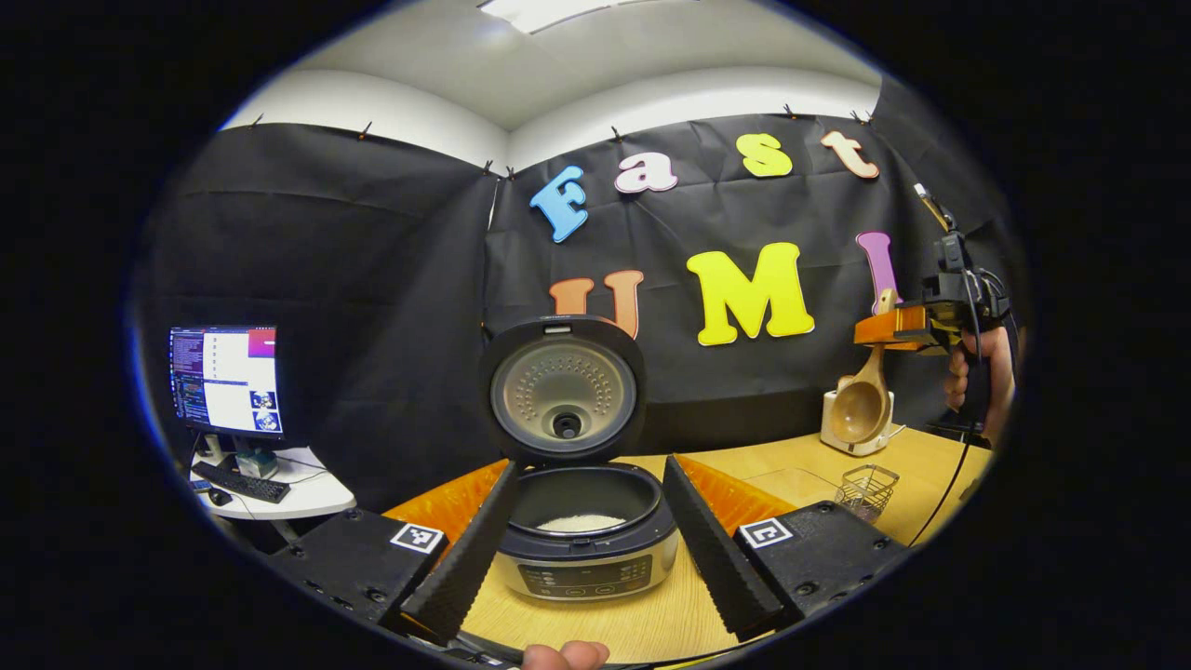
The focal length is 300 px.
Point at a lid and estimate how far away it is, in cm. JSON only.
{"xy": [560, 364], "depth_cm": 37.0}
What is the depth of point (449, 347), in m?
0.908
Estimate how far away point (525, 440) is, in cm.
38.9
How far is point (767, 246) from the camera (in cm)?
66.6
